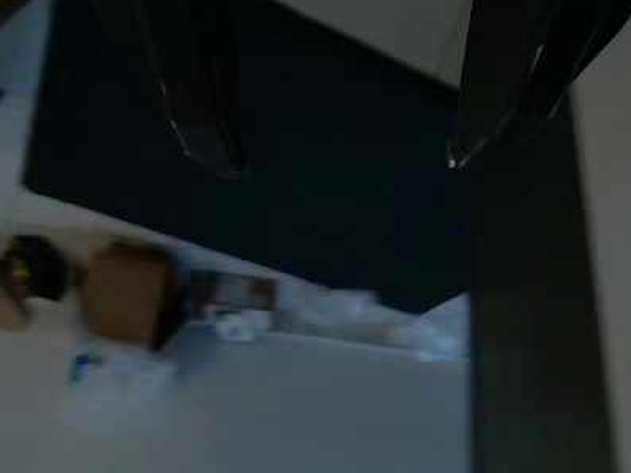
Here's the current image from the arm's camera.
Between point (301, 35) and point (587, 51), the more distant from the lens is point (301, 35).
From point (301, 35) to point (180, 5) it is 103.0 cm.
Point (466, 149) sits 10.3 cm from the camera.
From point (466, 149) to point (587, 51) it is 2.9 cm.
